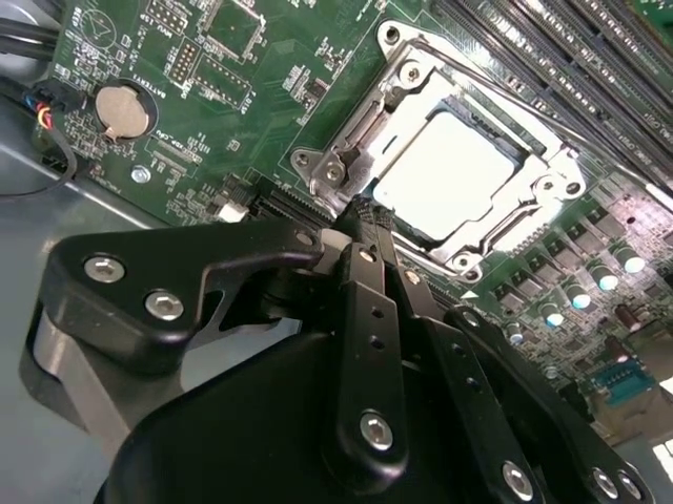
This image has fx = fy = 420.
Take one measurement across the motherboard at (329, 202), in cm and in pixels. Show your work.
Real size ~ 22.1 cm
Opposite edges: (131, 202), (659, 202)
Size in the image = 659 - 131 = 528 px
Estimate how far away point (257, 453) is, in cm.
5.9
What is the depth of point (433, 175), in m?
0.159
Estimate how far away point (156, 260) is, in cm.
7.8
